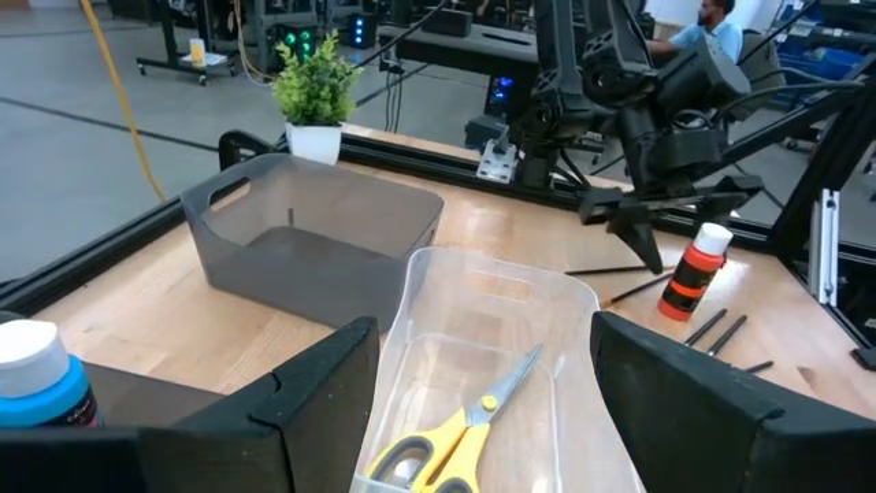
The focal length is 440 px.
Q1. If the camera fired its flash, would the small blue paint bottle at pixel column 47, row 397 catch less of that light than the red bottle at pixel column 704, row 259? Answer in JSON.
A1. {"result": "no"}

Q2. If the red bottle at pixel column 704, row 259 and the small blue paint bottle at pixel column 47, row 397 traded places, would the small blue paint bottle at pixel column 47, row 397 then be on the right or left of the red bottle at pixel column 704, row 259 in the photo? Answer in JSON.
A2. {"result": "right"}

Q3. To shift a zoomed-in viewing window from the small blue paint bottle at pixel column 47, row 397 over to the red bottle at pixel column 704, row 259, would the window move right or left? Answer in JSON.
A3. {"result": "right"}

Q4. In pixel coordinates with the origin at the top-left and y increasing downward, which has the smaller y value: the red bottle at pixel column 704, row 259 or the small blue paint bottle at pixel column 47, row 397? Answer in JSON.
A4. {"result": "the red bottle"}

